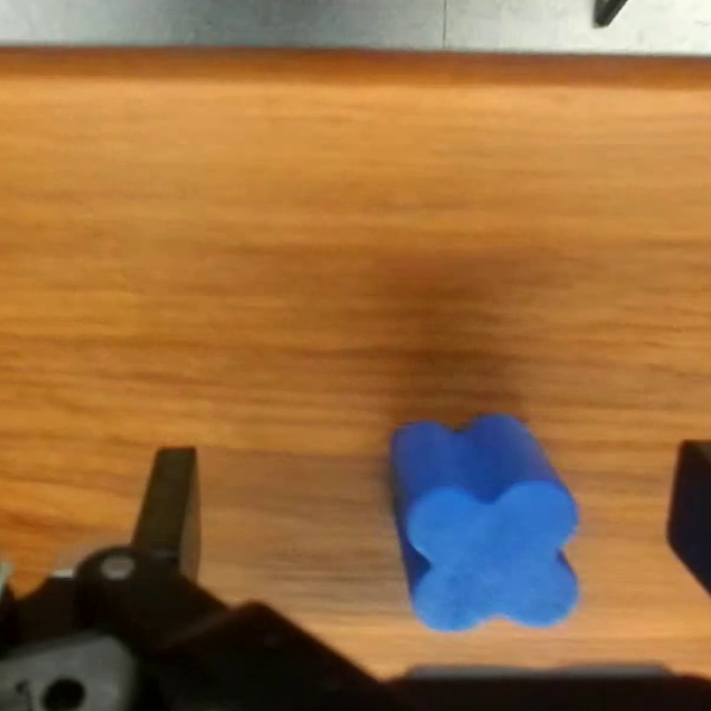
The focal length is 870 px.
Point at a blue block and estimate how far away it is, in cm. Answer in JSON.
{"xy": [486, 510], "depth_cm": 18.7}
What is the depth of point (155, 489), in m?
0.14
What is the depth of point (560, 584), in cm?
19.3
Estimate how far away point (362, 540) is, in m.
0.24
